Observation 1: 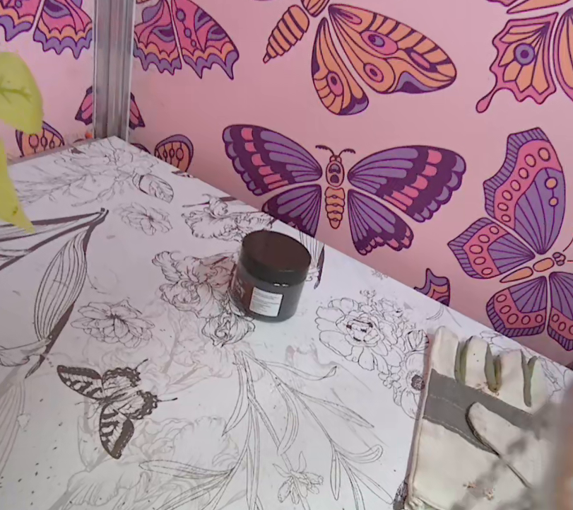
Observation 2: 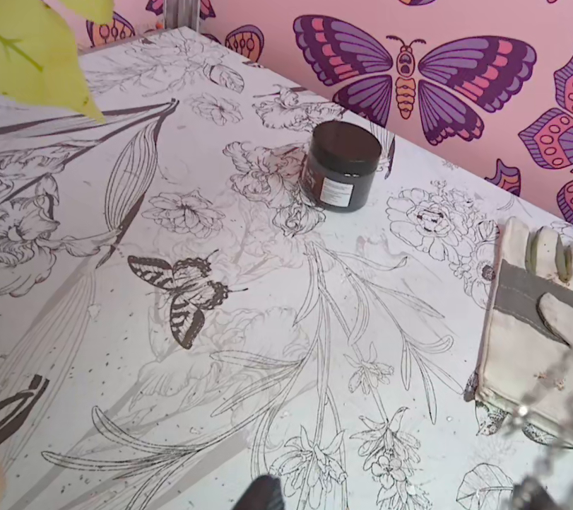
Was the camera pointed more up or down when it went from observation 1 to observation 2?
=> down
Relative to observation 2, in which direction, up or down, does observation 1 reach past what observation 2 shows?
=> up
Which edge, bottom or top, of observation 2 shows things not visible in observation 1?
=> bottom
